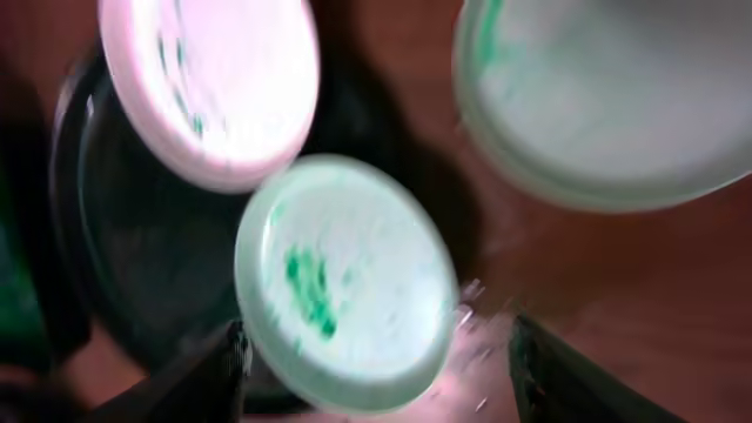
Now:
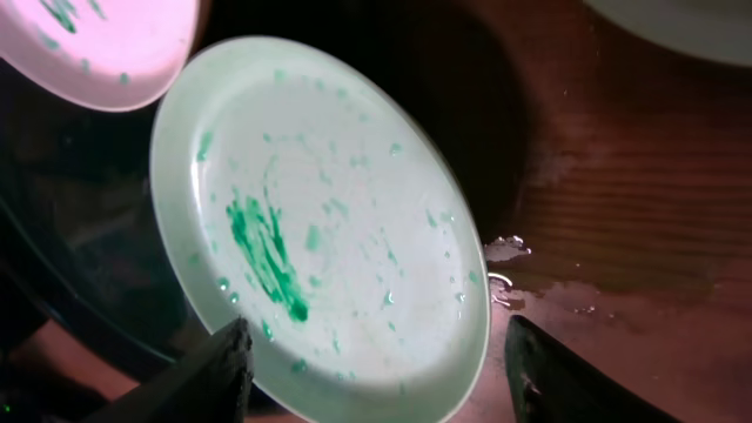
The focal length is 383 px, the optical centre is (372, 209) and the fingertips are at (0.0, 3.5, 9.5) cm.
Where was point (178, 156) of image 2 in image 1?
[259, 219]
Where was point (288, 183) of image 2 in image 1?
[335, 242]
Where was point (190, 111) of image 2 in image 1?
[277, 197]
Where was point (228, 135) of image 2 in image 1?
[299, 210]
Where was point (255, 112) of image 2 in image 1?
[321, 200]
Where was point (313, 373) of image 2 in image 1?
[333, 378]
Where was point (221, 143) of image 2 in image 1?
[293, 214]
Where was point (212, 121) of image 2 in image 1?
[289, 204]
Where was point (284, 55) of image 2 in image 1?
[347, 173]
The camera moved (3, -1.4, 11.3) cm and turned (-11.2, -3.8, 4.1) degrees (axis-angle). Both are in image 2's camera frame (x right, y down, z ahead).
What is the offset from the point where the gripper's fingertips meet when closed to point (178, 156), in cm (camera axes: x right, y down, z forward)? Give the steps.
In image 1: (259, 219)
Lens distortion: small
With the camera's turn undone = (259, 219) rotated by (11.2, 3.8, -4.1) degrees = (283, 151)
Shift in x = 283 − 178 = 105 px
Pixels from centre = 283 − 372 = -89 px
Depth = (focal length × move right − pixels from centre × move ahead) ÷ shift = (383 × 3 − (-89) × 11.3) ÷ 105 = (1149 − (-1005.7)) ÷ 105 = 2154.7 ÷ 105 = 20.5 cm
Right of the camera ≈ -10.5 cm
Down from the camera ≈ -2.9 cm
Offset = (right, down, depth) − fingertips = (-10.5, -2.9, 20.5) − (0.0, 3.5, 9.5) = (-10.5, -6.4, 11.0) cm
Between the fingers? no
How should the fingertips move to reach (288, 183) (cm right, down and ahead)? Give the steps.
In image 1: (335, 242)
Lens distortion: small
With the camera's turn undone = (335, 242) rotated by (11.2, 3.8, -4.1) degrees = (360, 169)
Shift in x = 360 − 288 = 72 px
Pixels from centre = 360 − 372 = -12 px
Depth = (focal length × move right − pixels from centre × move ahead) ÷ shift = (383 × 3 − (-12) × 11.3) ÷ 72 = (1149 − (-135.6)) ÷ 72 = 1284.6 ÷ 72 = 17.8 cm
Right of the camera = (x − centre x) × depth ÷ focal length = (288 − 372) × 17.8 ÷ 383 = -3.9 cm
Down from the camera = (y − centre y) × depth ÷ focal length = (183 − 209) × 17.8 ÷ 383 = -1.2 cm
Offset = (right, down, depth) − fingertips = (-3.9, -1.2, 17.8) − (0.0, 3.5, 9.5) = (-3.9, -4.7, 8.3) cm
Between the fingers? no
